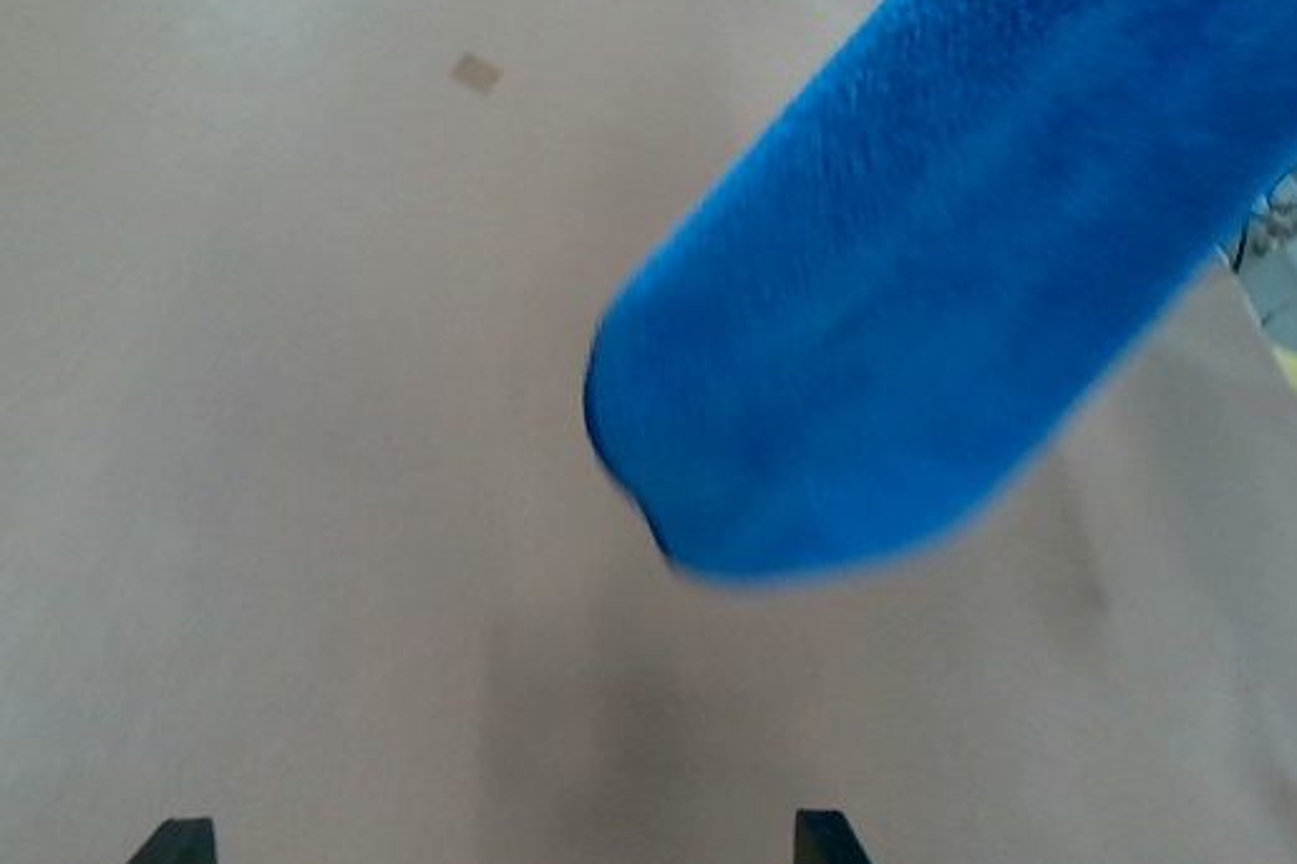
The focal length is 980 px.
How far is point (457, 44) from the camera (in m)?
0.57
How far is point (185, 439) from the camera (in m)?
0.37
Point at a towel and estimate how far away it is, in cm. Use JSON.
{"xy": [1109, 41], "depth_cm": 17.8}
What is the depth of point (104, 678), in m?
0.31
